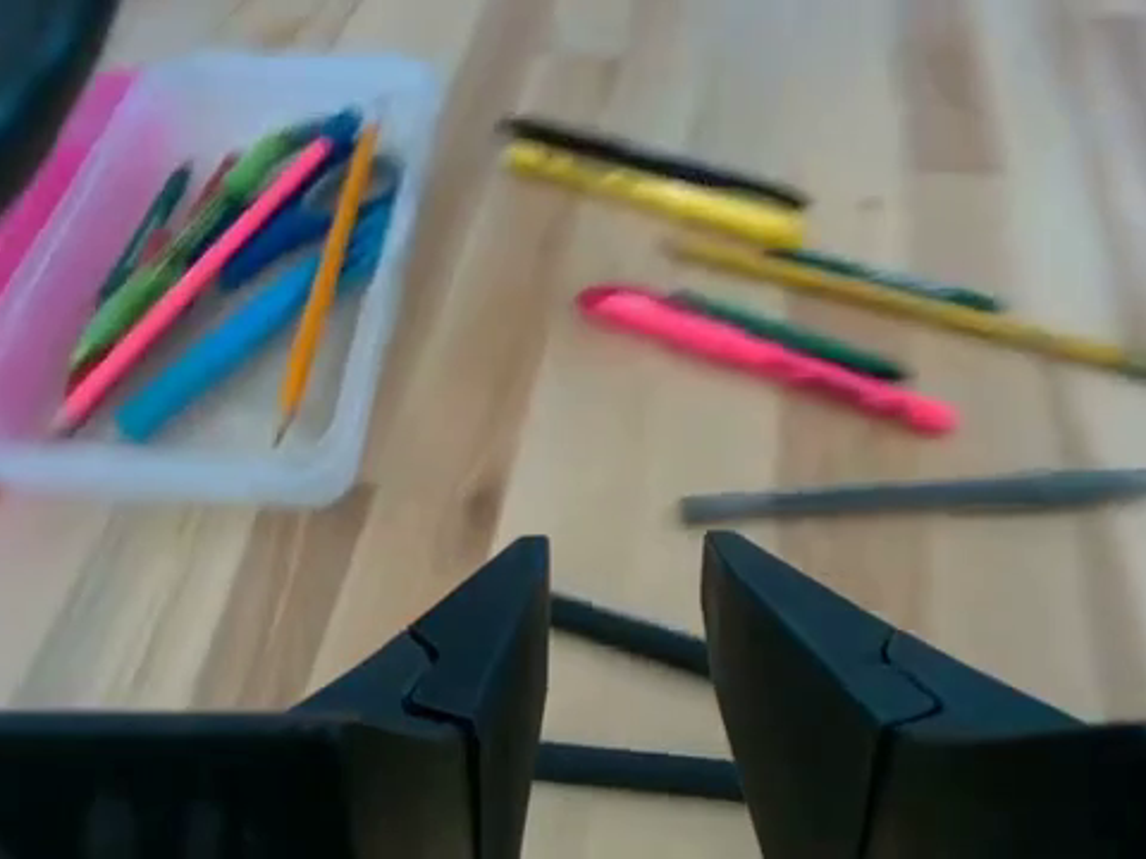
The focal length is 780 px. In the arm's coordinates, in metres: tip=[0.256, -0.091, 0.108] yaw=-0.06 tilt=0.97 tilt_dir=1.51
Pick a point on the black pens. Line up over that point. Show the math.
Black pens: at (602, 633)
Where the gripper would land: (599, 769)
Error right in the image ≈ 0.002 m
Error up in the image ≈ 0.036 m
Image right, in the arm's axes = (cos(yaw), sin(yaw)) = (cos(-0.06), sin(-0.06)) = (0.998, -0.060)
Image up, in the arm's axes = (-sin(yaw), cos(yaw)) = (0.060, 0.998)
Move = error right × image right + error up × image up = 0.002 × (0.998, -0.060) + 0.036 × (0.060, 0.998) = (0.004, 0.036) m
Target = tip + move = (0.256, -0.091) + (0.004, 0.036) = (0.260, -0.055) m
Length of the move = √(0.004² + 0.036²) = 0.036 m
Lined up already (within 0.02 m)? 0.036 ≥ 0.02, so no
